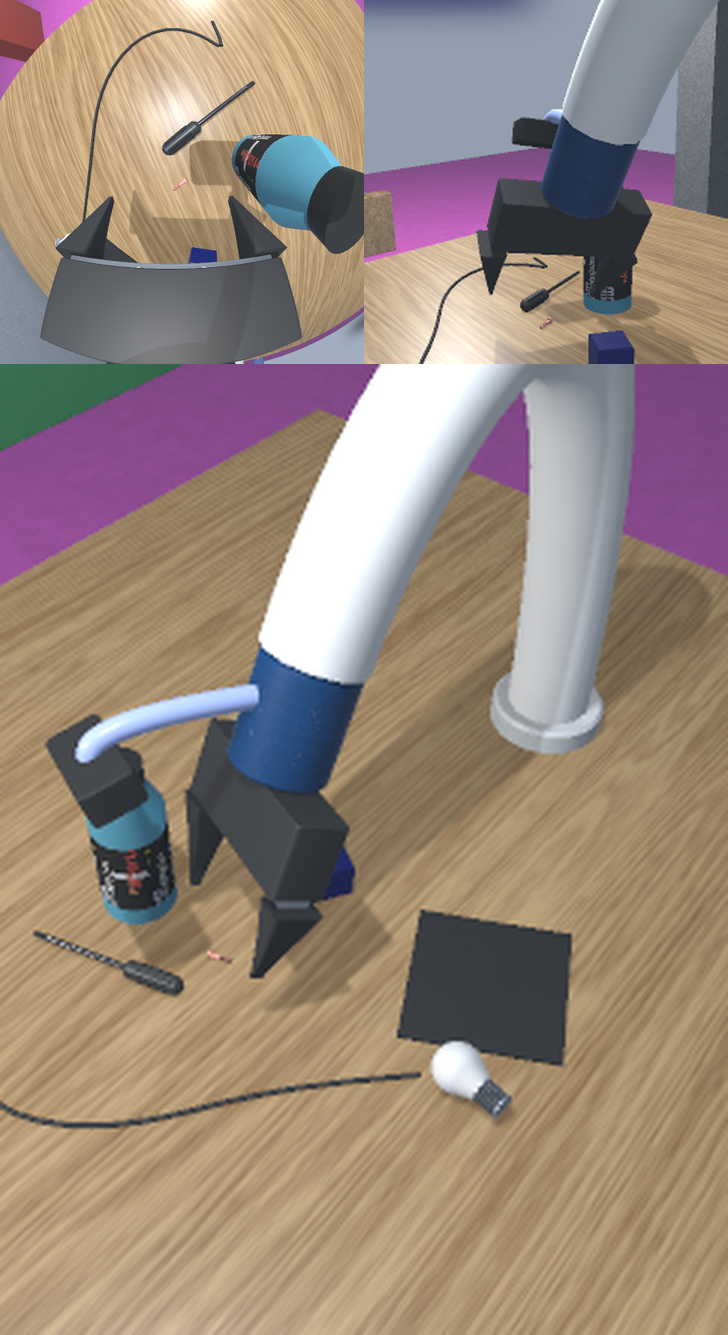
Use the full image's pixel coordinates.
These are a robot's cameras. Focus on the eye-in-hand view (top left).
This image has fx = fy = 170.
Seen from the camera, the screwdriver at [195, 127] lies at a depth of 0.143m.
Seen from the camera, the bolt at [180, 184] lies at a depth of 0.168m.
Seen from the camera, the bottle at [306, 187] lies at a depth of 0.053m.
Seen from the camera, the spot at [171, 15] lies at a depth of 0.122m.
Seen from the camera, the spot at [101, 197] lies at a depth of 0.187m.
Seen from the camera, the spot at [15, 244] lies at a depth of 0.264m.
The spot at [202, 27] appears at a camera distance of 0.124m.
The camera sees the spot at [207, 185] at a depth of 0.169m.
